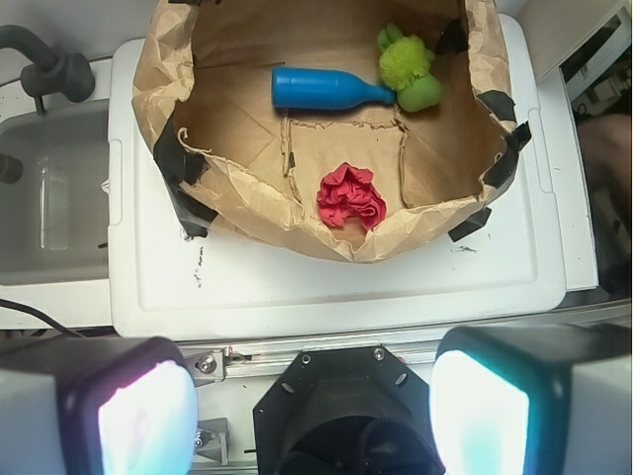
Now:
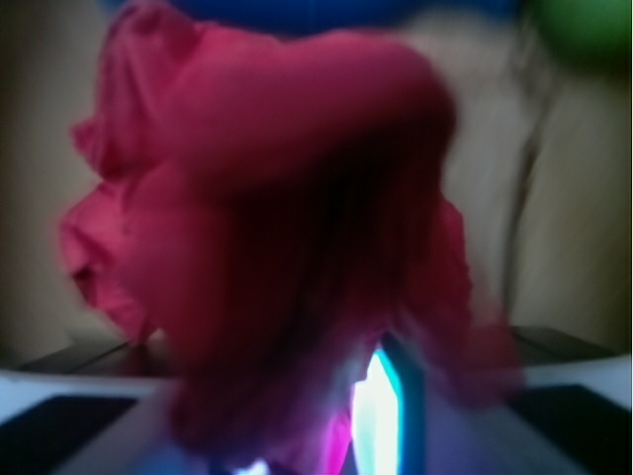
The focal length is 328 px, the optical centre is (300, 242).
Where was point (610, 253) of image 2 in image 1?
[437, 169]
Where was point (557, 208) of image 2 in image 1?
[415, 156]
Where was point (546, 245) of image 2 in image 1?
[413, 168]
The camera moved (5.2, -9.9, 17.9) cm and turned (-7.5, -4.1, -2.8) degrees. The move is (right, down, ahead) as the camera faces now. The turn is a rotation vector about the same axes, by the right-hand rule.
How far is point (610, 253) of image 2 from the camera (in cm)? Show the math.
Same point in image 1: (437, 169)
Lens distortion: too large to triangulate
Depth by eye ≈ 9.0 cm
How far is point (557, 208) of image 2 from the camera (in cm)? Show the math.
Same point in image 1: (415, 156)
Lens distortion: too large to triangulate
Depth by eye ≈ 9.2 cm
